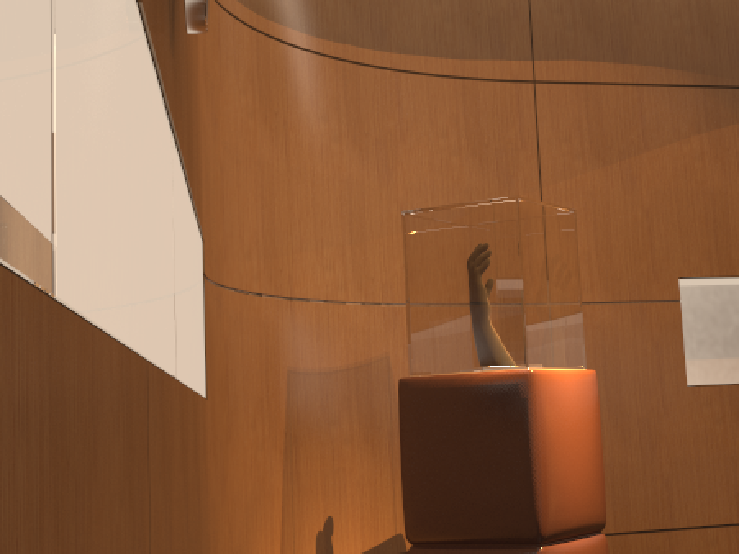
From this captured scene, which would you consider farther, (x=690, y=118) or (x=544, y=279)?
(x=690, y=118)

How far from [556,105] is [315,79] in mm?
1051

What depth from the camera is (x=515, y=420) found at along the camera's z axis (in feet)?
13.5

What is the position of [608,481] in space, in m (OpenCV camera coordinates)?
(0.87, 0.74, 5.29)

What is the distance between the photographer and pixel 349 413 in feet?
15.7

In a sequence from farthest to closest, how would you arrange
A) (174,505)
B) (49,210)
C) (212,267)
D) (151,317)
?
(212,267) > (174,505) > (151,317) > (49,210)

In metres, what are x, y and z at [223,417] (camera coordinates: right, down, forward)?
(-0.40, 0.38, 4.05)

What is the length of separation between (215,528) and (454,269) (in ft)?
3.41

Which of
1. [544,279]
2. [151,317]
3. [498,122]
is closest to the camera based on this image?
[151,317]

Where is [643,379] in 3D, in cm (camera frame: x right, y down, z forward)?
(101, 38, 537)

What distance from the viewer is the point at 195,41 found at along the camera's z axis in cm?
352

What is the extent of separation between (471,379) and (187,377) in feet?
5.31

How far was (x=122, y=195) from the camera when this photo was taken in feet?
4.60

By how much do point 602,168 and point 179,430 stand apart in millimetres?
3405

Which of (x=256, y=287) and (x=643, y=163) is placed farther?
(x=643, y=163)

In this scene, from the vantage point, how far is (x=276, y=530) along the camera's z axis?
4.40 meters

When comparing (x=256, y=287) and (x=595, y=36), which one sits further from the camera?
(x=595, y=36)

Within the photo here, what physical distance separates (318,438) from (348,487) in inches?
8.4

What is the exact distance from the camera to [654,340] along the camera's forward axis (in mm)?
5392

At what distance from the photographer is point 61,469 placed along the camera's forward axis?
2.90ft

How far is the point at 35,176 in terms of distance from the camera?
833 mm

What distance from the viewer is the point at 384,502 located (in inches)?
192

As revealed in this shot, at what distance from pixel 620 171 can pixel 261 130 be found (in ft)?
5.19
